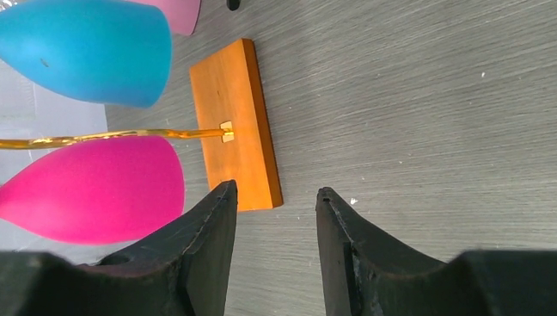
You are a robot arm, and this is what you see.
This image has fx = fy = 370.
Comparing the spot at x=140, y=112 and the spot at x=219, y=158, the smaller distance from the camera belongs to the spot at x=219, y=158.
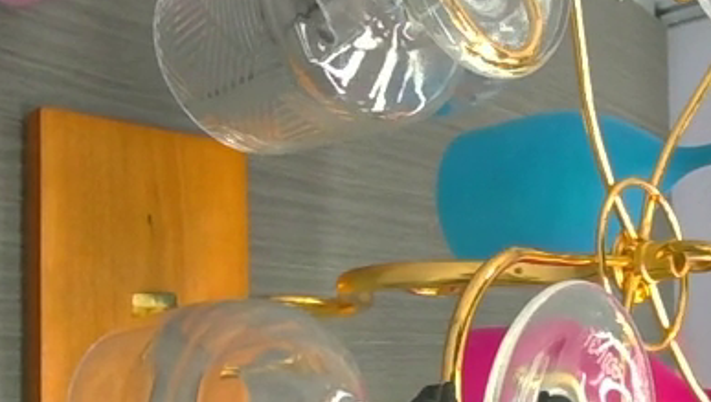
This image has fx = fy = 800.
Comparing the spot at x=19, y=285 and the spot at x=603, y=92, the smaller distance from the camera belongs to the spot at x=19, y=285.
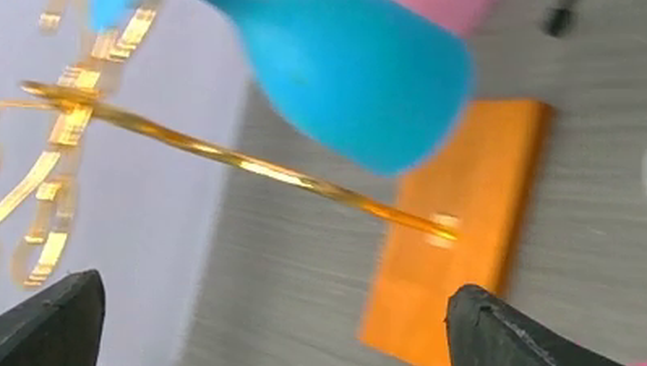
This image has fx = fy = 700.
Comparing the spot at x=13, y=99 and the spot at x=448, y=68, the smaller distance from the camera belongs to the spot at x=448, y=68.
